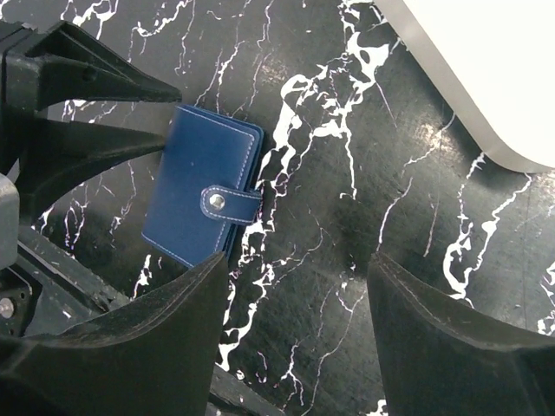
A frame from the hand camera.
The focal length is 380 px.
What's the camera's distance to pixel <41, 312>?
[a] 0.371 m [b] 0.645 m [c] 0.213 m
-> a
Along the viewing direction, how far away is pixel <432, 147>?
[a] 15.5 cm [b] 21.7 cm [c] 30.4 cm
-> b
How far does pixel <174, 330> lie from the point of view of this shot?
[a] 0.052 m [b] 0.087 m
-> b
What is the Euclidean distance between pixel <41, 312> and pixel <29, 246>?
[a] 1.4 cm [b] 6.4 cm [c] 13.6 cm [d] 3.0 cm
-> b
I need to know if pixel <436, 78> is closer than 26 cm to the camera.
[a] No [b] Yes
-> b
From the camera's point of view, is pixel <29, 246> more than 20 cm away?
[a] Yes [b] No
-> a
